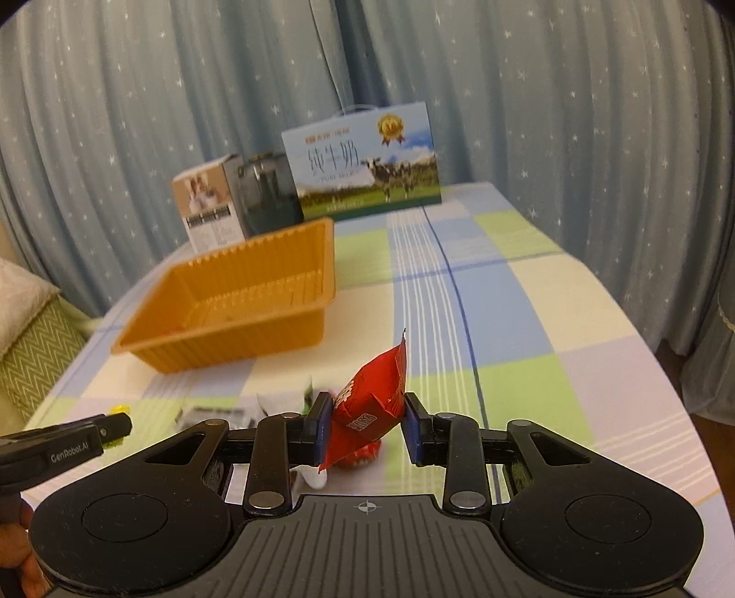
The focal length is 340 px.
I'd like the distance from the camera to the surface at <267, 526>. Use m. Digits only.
0.049
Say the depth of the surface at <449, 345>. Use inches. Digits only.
12.2
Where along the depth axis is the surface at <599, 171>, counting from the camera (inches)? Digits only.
30.1
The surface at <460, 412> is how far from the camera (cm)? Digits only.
24.6
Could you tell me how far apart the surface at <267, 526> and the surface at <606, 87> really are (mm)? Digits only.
1081
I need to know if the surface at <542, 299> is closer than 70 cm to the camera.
Yes.
